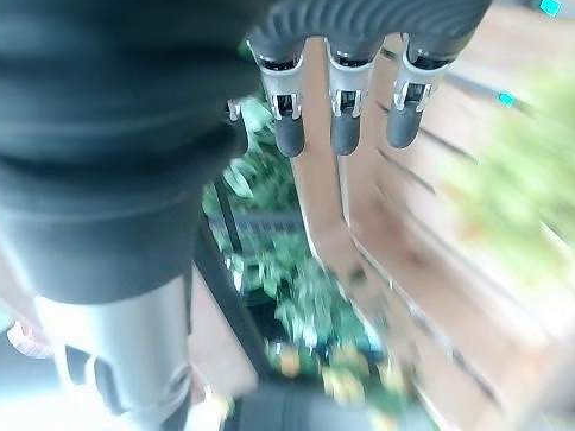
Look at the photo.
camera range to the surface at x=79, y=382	88 mm
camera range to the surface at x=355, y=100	178 mm
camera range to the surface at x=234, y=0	59 mm
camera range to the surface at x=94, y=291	75 mm
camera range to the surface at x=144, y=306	81 mm
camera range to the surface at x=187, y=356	102 mm
